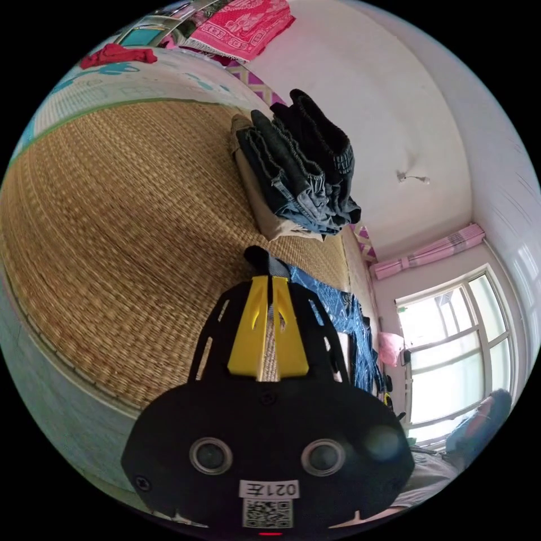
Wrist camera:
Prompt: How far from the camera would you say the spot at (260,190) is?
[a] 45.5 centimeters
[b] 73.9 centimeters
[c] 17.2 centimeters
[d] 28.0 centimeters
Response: [d] 28.0 centimeters

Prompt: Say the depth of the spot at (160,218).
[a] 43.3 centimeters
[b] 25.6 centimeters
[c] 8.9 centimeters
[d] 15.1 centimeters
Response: [d] 15.1 centimeters

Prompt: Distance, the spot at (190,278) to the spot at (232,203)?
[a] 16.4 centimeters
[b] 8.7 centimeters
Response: [a] 16.4 centimeters

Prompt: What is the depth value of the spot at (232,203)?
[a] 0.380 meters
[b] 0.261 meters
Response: [b] 0.261 meters

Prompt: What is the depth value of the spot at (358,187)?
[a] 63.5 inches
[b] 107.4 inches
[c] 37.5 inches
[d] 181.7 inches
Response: [a] 63.5 inches

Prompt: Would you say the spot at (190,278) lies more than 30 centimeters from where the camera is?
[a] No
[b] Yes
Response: [a] No

